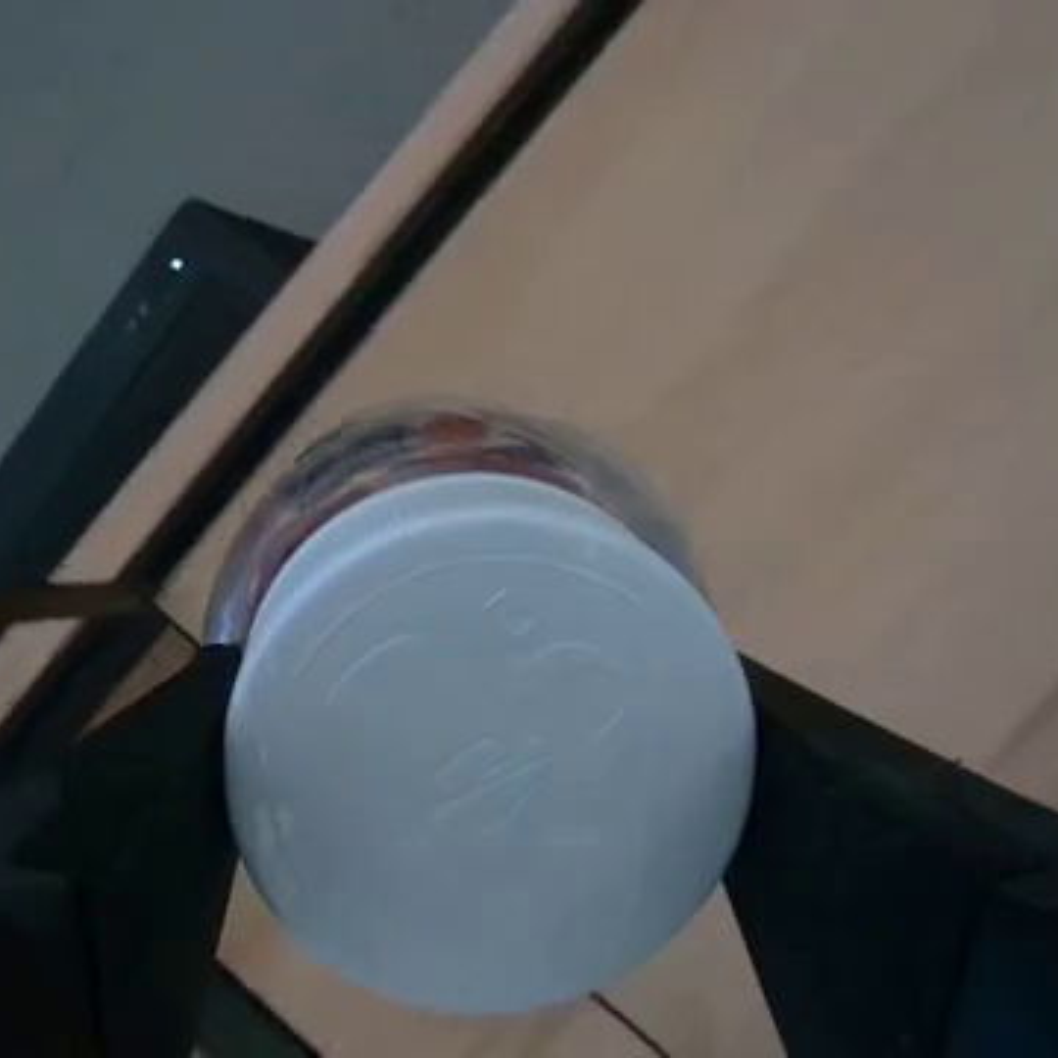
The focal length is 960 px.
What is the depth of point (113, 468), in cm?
64.4
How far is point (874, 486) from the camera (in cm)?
24.1
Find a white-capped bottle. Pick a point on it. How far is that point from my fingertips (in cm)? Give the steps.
Where the fingertips would meet: at (482, 704), depth ~ 11.0 cm
White-capped bottle: at (483, 739), depth ~ 8.7 cm
Forward = object depth - fingertip depth = 8.7 - 11.0 = -2.3 cm
Right of the fingertips ~ -0.2 cm
Down from the fingertips ~ -0.1 cm
Distance = sqrt(forward**2 + right**2 + down**2) = sqrt((-2.3)**2 + (-0.2)**2 + (-0.1)**2) = 2.3 cm
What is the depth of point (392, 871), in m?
0.088
